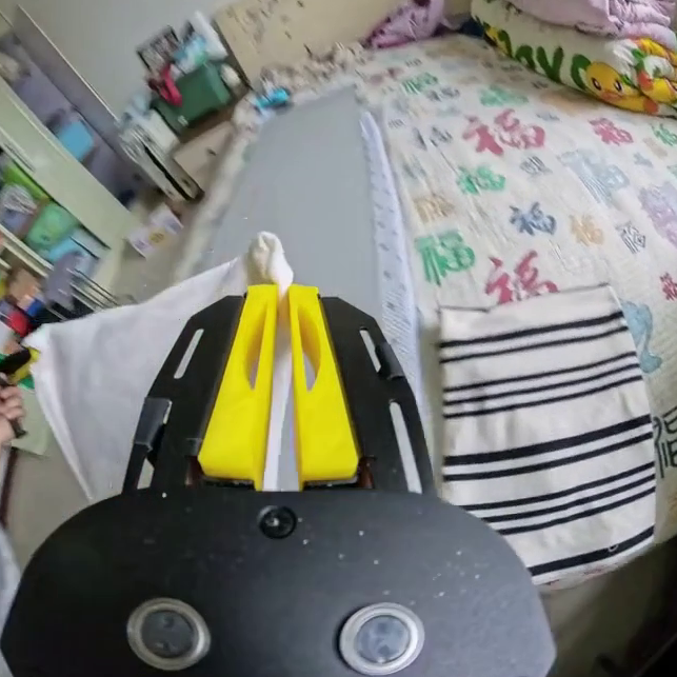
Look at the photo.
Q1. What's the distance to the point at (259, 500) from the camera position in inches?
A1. about 2.0 in

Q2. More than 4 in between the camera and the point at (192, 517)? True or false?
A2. false

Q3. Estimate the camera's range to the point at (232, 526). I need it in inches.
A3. about 1.8 in

